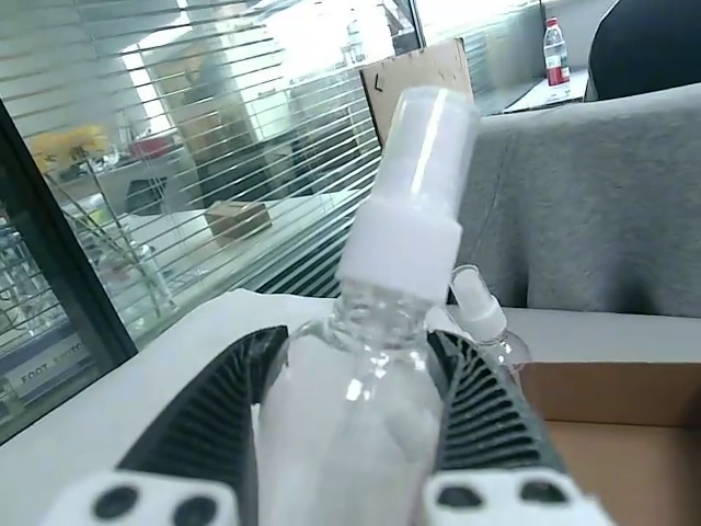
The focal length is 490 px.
> How wide is the box at (232,219), for grasping purposes?
7.3 cm
> Say the depth of the grey cloth at (581,214).
41.3 cm
> Order the bottle at (352,410) and the box at (232,219) by distance to the camera: which is closest?
the bottle
